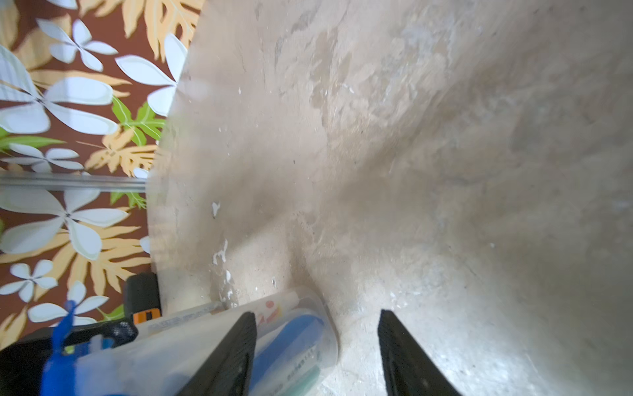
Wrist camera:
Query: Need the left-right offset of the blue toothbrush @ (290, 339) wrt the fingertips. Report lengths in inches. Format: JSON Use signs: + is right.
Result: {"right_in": -0.7}
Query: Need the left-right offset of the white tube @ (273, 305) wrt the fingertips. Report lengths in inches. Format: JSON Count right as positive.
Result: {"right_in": -1.2}
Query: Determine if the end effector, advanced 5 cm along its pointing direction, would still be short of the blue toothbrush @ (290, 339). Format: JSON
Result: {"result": false}
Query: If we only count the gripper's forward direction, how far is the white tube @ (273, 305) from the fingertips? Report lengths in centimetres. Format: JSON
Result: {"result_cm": 5.1}
